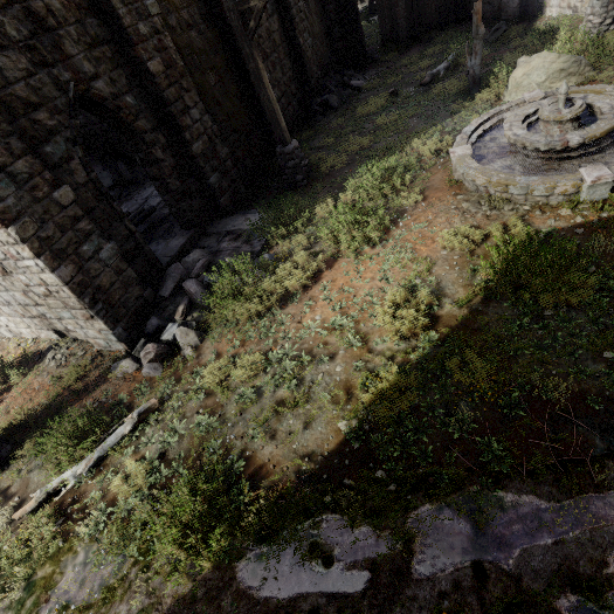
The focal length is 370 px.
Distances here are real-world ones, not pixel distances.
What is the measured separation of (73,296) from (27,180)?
2.15 meters

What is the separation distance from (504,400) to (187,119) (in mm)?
9736

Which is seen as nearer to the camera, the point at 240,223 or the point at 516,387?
the point at 516,387

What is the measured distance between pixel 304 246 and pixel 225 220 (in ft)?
11.1

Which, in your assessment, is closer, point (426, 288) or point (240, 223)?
point (426, 288)

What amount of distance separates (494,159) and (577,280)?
147 inches

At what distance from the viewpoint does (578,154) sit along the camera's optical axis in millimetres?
7030

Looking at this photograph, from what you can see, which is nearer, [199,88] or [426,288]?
[426,288]

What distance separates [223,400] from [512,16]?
2144 centimetres

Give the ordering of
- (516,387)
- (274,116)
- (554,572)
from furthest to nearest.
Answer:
(274,116) → (516,387) → (554,572)

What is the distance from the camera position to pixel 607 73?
9.33 metres

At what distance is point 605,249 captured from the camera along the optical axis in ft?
18.8

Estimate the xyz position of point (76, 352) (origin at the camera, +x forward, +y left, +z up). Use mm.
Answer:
(9258, 5564, -1093)

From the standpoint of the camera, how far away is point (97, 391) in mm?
7951

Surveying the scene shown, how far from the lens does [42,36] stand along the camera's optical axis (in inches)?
277

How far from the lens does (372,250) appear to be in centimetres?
779

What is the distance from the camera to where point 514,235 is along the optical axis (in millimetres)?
6493

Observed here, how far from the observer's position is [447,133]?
1047cm

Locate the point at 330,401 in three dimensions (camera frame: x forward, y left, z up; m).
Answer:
(5.72, -0.37, -1.43)

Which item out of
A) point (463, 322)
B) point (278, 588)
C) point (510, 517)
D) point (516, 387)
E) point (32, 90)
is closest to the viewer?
point (510, 517)

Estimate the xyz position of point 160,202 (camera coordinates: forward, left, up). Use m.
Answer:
(13.53, 5.23, 3.76)

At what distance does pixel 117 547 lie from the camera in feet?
17.7

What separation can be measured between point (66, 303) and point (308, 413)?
18.1ft
